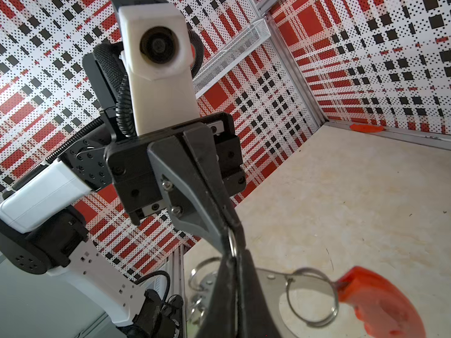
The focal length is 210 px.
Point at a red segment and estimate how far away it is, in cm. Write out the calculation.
Pixel: (14, 157)
Opposite edges: (3, 167), (22, 151)
Span in the image = sqrt((22 - 3)**2 + (167 - 151)**2) = 25 px
True span ~ 7.0 cm
Depth = focal length * true span / span in the image = 210 * 7.0 / 25 = 58.8 cm
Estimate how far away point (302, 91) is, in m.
0.81
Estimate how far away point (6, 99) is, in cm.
58.5
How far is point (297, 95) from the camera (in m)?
0.83
